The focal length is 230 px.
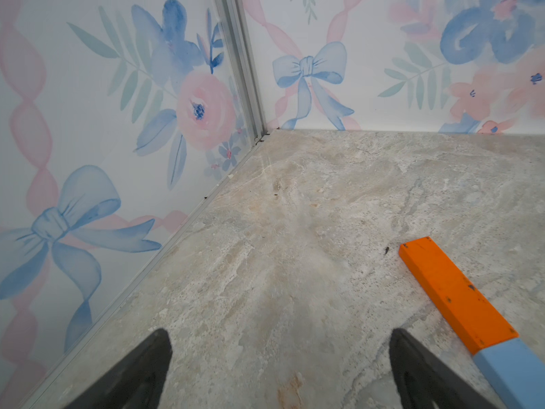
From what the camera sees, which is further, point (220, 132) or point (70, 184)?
point (220, 132)

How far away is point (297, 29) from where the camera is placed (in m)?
0.397

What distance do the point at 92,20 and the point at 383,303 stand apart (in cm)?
39.4

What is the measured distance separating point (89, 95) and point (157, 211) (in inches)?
6.05

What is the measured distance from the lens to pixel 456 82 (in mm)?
342

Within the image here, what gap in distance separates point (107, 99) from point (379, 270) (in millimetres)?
347

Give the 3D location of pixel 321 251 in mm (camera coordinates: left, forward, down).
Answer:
(-52, 242, 47)

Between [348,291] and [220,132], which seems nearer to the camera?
[348,291]

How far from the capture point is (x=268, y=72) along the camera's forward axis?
460 millimetres

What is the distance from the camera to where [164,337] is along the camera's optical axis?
91 mm

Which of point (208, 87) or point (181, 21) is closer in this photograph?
point (181, 21)

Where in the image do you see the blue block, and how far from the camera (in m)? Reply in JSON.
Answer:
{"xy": [525, 376], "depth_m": 0.129}

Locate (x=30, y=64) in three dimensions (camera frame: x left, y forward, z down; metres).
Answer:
(0.220, 0.220, -0.120)

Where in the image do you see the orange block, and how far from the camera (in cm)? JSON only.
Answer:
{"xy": [454, 294], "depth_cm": 17.0}

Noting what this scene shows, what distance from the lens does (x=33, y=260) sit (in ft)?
0.773

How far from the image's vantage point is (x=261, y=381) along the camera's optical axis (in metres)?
0.170

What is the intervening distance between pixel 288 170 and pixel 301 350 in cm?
24.4

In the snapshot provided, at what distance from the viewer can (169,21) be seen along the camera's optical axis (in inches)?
12.97

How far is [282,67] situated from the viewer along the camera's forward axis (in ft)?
1.458
